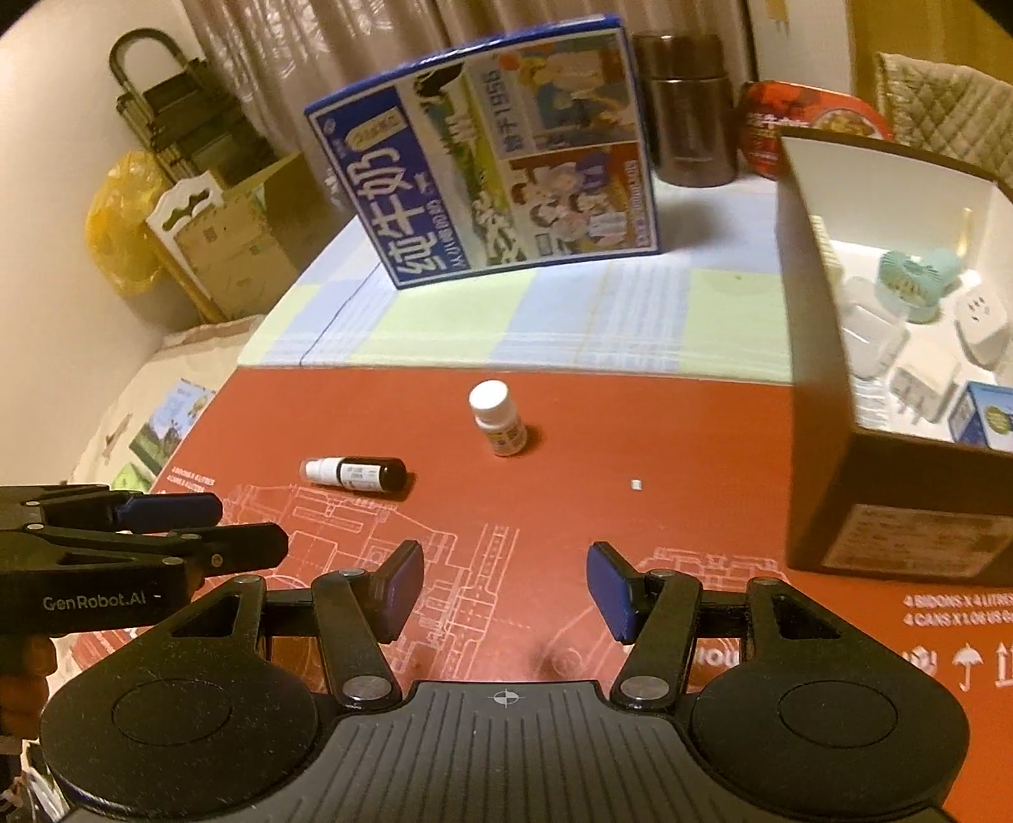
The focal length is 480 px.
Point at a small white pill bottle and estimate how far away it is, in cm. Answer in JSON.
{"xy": [497, 418], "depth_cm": 28.8}
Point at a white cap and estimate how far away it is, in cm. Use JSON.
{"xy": [322, 471], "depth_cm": 32.7}
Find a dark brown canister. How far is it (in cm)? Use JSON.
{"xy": [691, 108], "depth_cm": 39.8}
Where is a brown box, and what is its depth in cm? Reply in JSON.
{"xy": [887, 507], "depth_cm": 14.2}
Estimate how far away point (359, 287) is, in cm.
51.9
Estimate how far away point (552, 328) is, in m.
0.377
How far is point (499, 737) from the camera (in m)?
0.049
